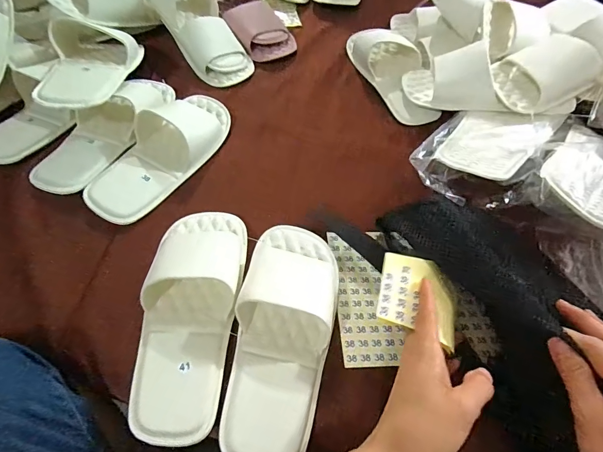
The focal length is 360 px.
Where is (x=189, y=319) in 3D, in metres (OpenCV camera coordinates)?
(-0.113, 0.095, 0.356)

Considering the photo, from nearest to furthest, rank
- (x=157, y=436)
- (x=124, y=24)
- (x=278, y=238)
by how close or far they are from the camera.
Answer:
(x=157, y=436) → (x=278, y=238) → (x=124, y=24)

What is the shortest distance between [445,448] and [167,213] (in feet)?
1.210

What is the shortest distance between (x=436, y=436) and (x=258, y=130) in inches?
17.06

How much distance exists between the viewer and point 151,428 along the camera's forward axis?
30.0 cm

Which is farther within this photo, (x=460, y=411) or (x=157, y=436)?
(x=157, y=436)

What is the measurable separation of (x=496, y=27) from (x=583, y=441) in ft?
1.851

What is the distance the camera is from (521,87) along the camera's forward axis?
0.529 meters

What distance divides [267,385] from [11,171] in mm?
412

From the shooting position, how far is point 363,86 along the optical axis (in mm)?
606

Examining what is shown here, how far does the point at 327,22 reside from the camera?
2.302 feet

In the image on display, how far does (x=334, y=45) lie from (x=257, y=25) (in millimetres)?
145

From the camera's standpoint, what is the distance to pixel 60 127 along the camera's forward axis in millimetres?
484

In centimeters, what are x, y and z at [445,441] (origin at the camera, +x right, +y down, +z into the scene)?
(9.7, 14.6, 24.9)

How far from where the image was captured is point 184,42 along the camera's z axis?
0.570 m

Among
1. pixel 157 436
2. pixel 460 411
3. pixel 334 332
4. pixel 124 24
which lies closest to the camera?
pixel 460 411

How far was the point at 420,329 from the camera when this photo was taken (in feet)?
1.014

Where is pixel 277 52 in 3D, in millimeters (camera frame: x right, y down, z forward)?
(-43, -309, 633)

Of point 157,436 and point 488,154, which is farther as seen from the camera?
point 488,154

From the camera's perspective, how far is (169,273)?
1.146ft

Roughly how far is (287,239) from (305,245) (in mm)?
22

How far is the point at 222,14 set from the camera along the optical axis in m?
0.613

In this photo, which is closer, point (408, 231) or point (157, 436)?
point (157, 436)
